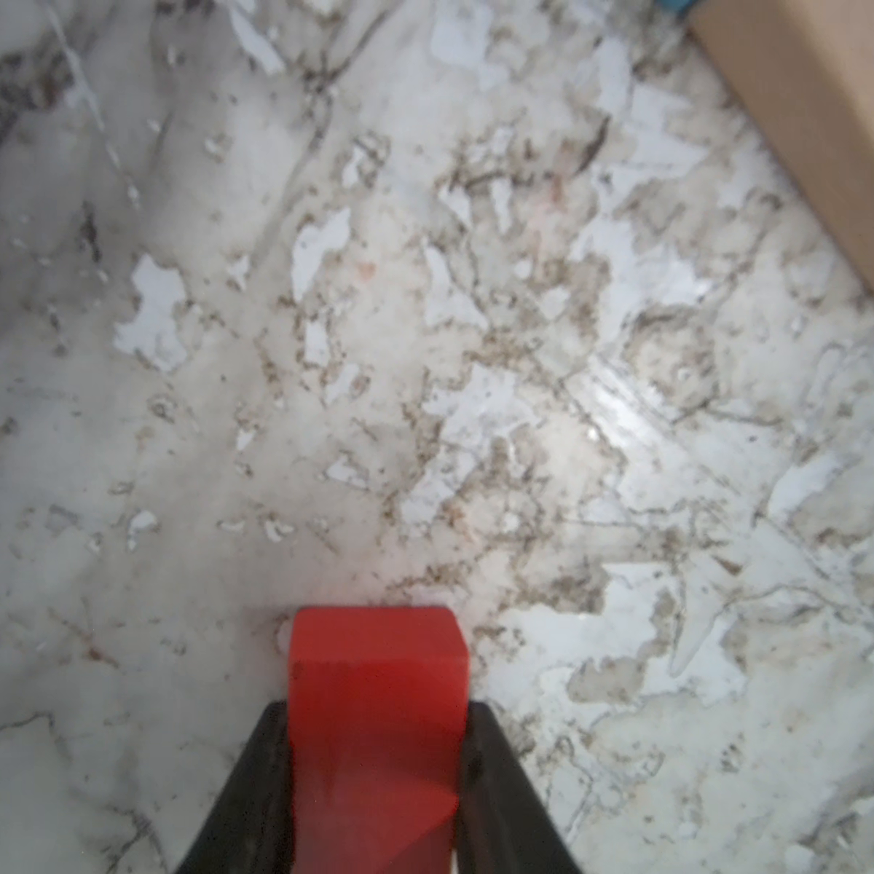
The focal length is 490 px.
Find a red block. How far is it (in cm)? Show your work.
Position in the image: (376, 663)
Endpoints: (290, 740), (461, 740)
Apparent size = 461 - 290 = 171 px
Actual size ≈ 2.8 cm
Distance = focal length · actual size / apparent size = 490 · 2.8 / 171 = 8.0 cm
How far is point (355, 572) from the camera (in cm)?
9.3
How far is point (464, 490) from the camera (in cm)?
9.0
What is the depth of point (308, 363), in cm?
8.3
